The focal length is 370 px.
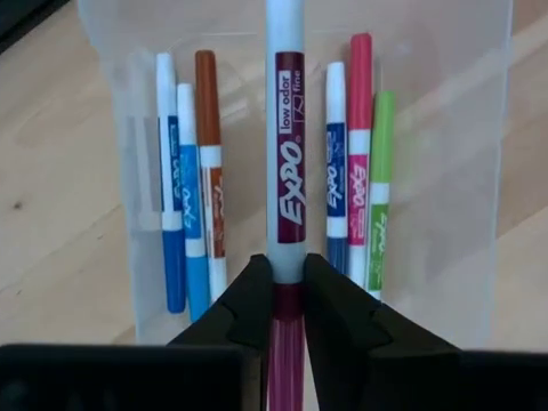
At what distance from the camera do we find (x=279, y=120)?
94 millimetres

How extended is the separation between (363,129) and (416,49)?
5.6 centimetres

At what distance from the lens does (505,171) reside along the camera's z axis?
22.3 centimetres

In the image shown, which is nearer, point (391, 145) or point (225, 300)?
point (225, 300)

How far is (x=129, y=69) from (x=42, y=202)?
0.086 m

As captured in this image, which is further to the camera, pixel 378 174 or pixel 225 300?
pixel 378 174

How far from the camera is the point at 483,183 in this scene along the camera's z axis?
0.728 ft

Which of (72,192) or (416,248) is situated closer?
(72,192)

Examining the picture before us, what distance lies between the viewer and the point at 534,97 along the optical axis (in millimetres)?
218

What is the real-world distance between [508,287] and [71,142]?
0.267m

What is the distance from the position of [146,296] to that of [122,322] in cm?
2.2

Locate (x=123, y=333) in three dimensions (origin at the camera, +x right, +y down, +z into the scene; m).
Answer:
(-0.088, 0.075, 0.208)

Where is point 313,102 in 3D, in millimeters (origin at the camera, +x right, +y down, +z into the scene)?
(20, -55, 201)

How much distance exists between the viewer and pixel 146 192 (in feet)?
0.646

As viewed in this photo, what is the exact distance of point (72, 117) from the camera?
0.612 feet

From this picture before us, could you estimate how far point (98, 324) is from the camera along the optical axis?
20.6cm

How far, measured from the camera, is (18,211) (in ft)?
0.624
